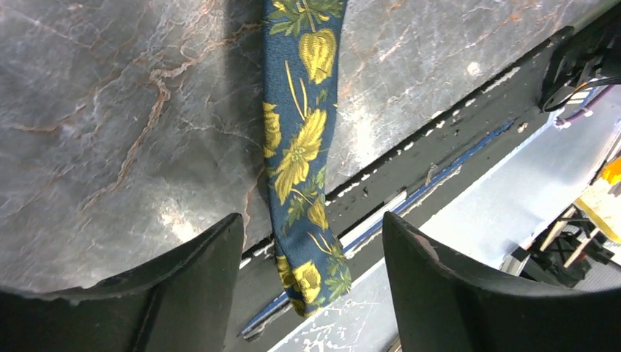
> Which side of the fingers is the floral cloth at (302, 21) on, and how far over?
left: 0.2 cm
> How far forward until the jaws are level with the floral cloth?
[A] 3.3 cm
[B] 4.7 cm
[A] 3.3 cm
